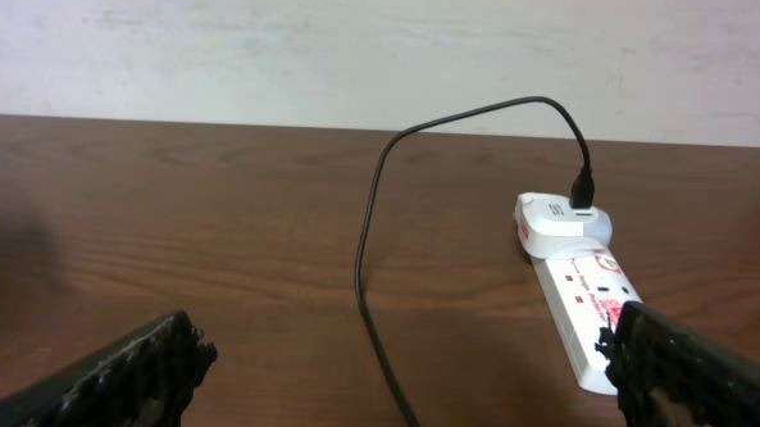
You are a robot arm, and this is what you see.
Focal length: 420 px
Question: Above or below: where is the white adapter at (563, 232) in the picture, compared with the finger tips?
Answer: above

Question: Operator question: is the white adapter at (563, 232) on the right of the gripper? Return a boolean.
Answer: true

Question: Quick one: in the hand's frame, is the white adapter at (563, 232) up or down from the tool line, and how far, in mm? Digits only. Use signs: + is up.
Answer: -93

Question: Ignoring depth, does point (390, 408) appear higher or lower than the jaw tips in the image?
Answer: lower

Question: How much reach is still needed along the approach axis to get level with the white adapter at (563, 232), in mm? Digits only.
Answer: 215

